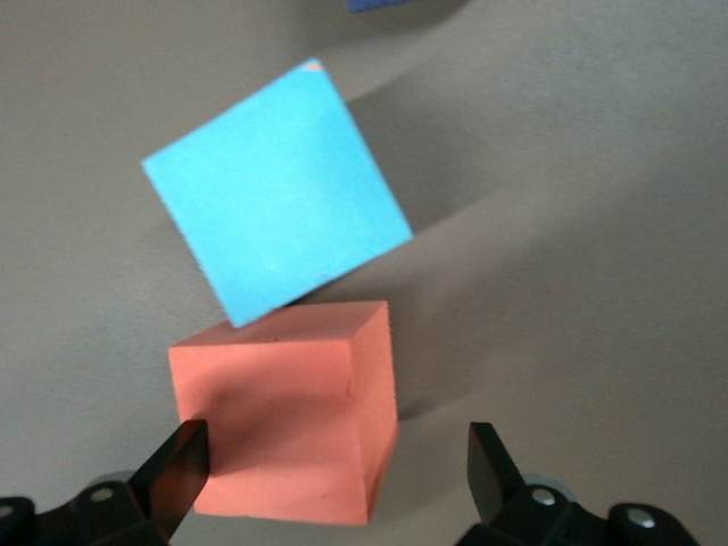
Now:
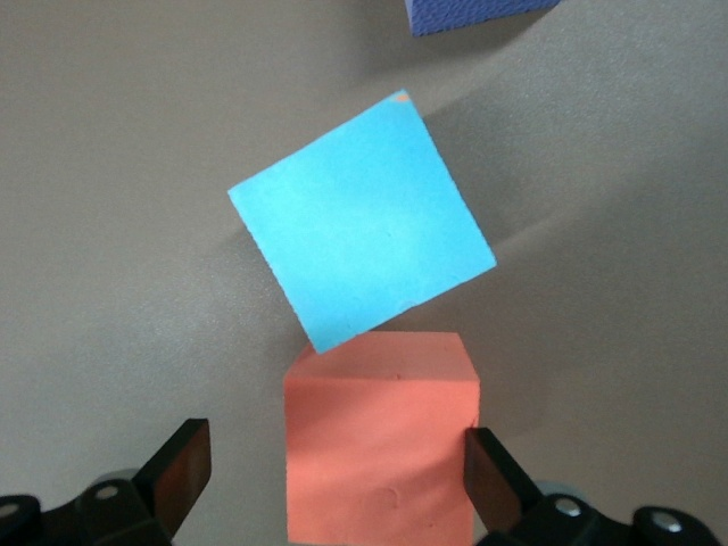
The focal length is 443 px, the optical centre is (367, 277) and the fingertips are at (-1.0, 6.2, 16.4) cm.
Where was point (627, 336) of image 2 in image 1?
[567, 316]
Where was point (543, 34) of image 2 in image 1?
[481, 10]
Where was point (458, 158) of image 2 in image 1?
[396, 137]
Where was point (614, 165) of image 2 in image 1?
[553, 144]
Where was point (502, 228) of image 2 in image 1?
[440, 207]
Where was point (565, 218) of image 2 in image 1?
[504, 198]
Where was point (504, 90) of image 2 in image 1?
[442, 67]
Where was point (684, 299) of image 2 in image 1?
[624, 280]
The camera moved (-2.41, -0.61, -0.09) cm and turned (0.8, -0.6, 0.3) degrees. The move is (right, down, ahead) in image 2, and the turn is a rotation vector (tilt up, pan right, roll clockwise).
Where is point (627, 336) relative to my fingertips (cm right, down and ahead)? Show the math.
In image 1: (567, 316)
Lens distortion: small
Without the rotation = (567, 316) rotated by (-0.8, 0.6, -0.3) degrees = (573, 321)
Disparity in x = 573 − 627 = -54 px
Pixels from centre = 573 − 367 = 206 px
Depth = (focal length × move right − pixels from centre × move ahead) / disparity = (443 × (-2.41) − 206 × (-0.09)) / (-54) = (-1067.63 − (-18.54)) / (-54) = -1049.09 / (-54) = 19.4 cm
Right of the camera = (x − centre x) × depth / focal length = (627 − 367) × 19.4 / 443 = 11.4 cm
Down from the camera = (y − centre y) × depth / focal length = (336 − 277) × 19.4 / 443 = 2.6 cm
From the fingertips = (right, down, depth) − fingertips = (11.4, 2.6, 19.4) − (-1.0, 6.2, 16.4) = (12.4, -3.6, 3.0) cm
If I closed now, would that point be between the fingertips? no
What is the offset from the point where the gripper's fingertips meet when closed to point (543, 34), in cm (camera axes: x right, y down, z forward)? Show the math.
In image 1: (481, 10)
Lens distortion: small
Without the rotation = (481, 10) rotated by (-0.8, 0.6, -0.3) degrees = (484, 17)
Disparity in x = 484 − 543 = -59 px
Pixels from centre = 484 − 367 = 117 px
Depth = (focal length × move right − pixels from centre × move ahead) / disparity = (443 × (-2.41) − 117 × (-0.09)) / (-59) = (-1067.63 − (-10.53)) / (-59) = -1057.1 / (-59) = 17.9 cm
Right of the camera = (x − centre x) × depth / focal length = (543 − 367) × 17.9 / 443 = 7.1 cm
Down from the camera = (y − centre y) × depth / focal length = (34 − 277) × 17.9 / 443 = -9.8 cm
From the fingertips = (right, down, depth) − fingertips = (7.1, -9.8, 17.9) − (-1.0, 6.2, 16.4) = (8.1, -16.0, 1.5) cm
If I closed now, would that point be between the fingertips? no
